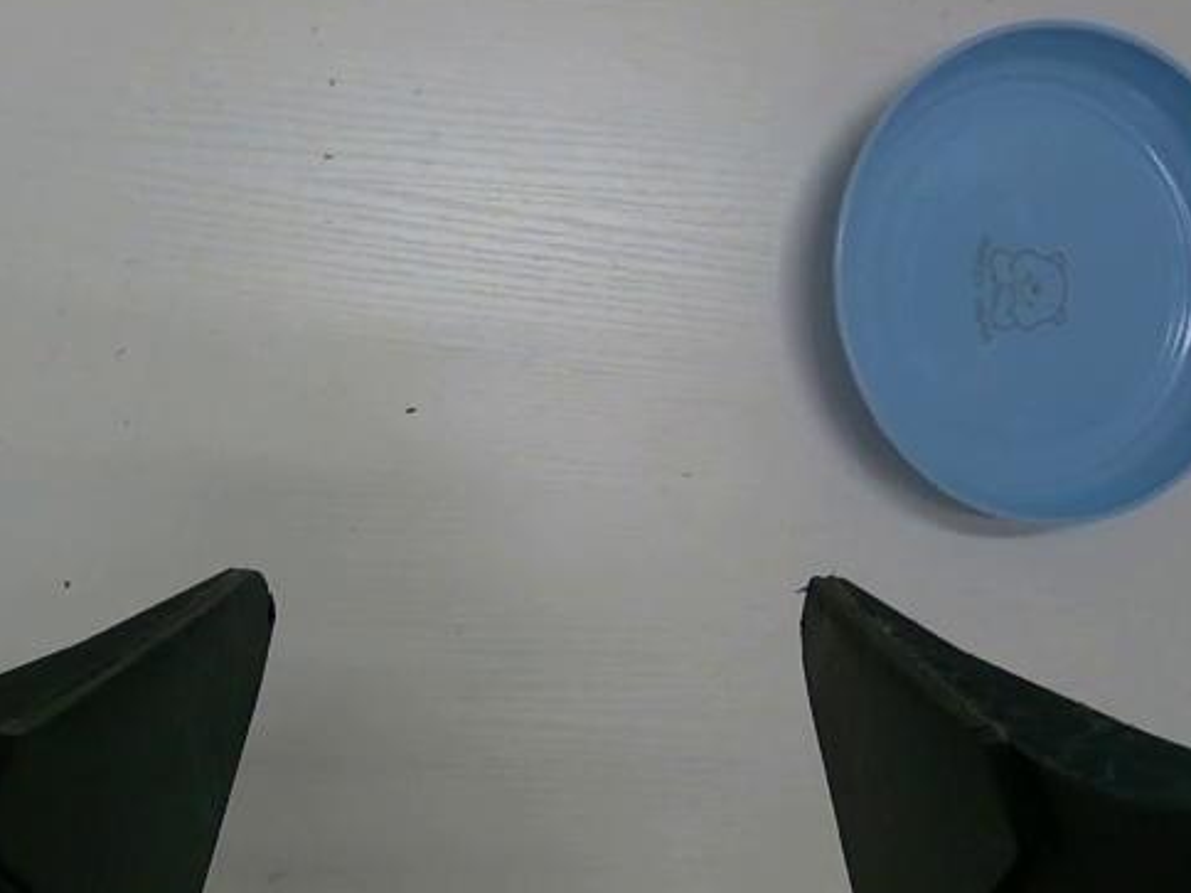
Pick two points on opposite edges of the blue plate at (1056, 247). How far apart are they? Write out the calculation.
True size ≈ 19.9 cm
Edge pixels: (1054, 23), (1054, 520)
Size in the image = 520 − 23 = 497 px
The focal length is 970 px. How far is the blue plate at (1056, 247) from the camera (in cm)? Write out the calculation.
Distance from the camera = focal length × true size / size in the image = 970 × 19.9 / 497 = 38.8 cm
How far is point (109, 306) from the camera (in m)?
0.338
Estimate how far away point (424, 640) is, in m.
0.365
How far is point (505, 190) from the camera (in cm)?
36.1
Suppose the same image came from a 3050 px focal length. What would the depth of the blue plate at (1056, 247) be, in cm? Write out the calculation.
Distance from the camera = focal length × true size / size in the image = 3050 × 19.9 / 497 = 122.1 cm
